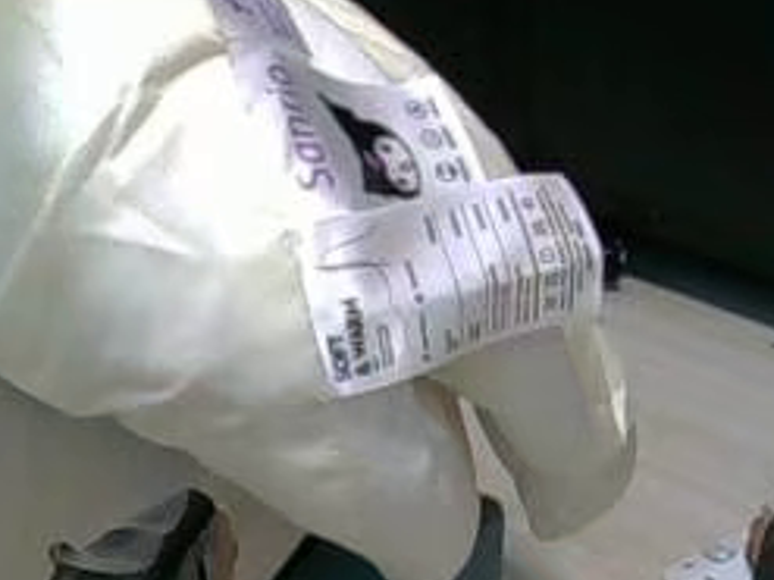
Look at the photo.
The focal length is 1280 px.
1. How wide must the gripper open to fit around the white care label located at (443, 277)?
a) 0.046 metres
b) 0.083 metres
a) 0.046 metres
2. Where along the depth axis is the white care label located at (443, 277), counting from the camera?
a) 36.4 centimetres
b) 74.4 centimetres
a) 36.4 centimetres
